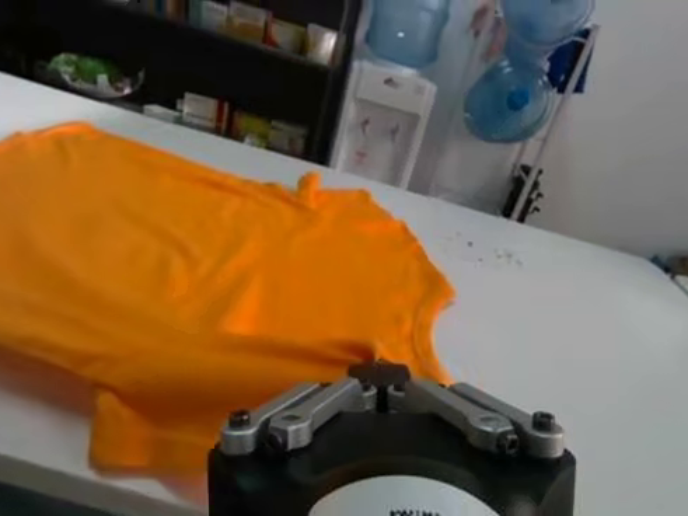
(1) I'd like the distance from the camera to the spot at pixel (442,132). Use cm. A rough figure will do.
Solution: 191 cm
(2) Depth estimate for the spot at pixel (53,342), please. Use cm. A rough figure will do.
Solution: 30 cm
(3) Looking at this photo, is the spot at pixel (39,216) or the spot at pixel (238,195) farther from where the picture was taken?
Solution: The spot at pixel (238,195)
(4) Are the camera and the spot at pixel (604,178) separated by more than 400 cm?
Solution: No
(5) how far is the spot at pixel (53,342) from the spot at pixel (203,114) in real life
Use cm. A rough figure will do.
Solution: 178 cm
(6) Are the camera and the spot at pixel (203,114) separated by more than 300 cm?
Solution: No
